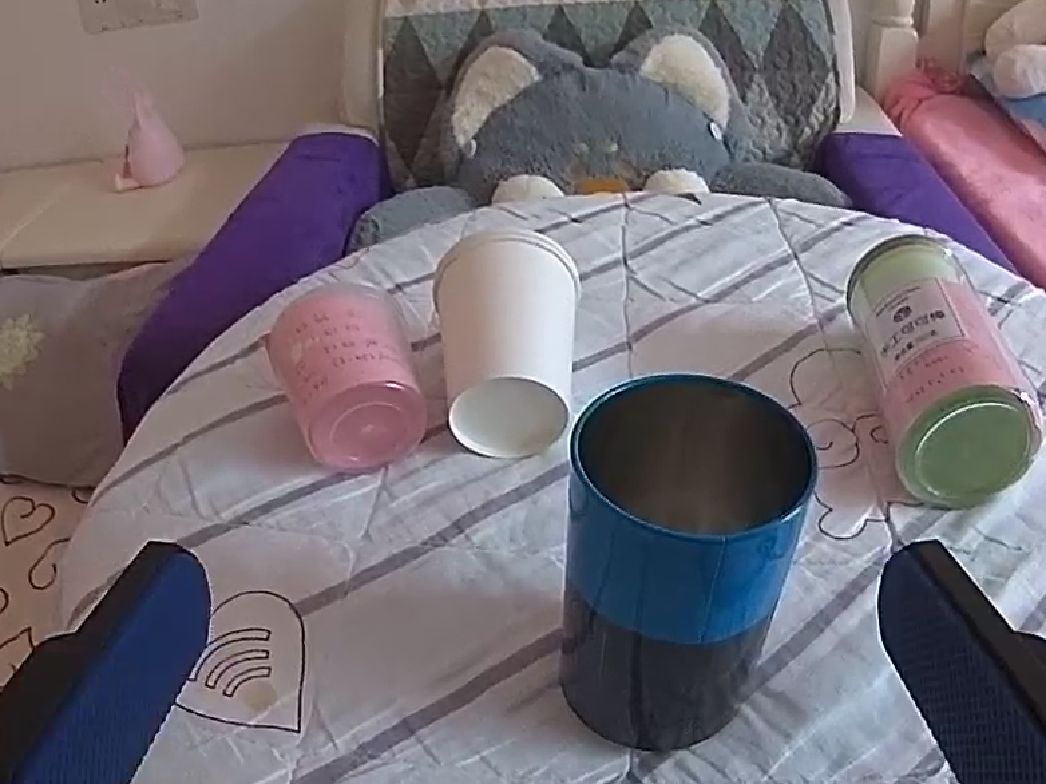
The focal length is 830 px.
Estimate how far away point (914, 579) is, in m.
0.097
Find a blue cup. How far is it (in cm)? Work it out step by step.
Pixel: (693, 479)
Edge pixels: (566, 557), (788, 568)
Span in pixels = sqrt((788 - 566)^2 + (568 - 557)^2) = 222 px
Real span: about 5.8 cm
Depth = focal length * real span / span in pixels = 830 * 5.8 / 222 = 21.7 cm
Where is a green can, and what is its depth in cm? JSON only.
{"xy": [961, 419], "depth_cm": 29.2}
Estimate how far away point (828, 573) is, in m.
0.294
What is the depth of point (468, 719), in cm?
25.0
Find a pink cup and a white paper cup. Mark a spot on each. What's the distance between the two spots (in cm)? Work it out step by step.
Pink cup: at (337, 345), depth: about 34.9 cm
White paper cup: at (507, 285), depth: about 37.6 cm
Difference in the image plane: about 7.7 cm
Depth difference = 37.6 - 34.9 = 2.7 cm
Straight-line distance = sqrt(difference in the image plane^2 + depth difference^2) = sqrt(7.7^2 + 2.7^2) = 8.2 cm
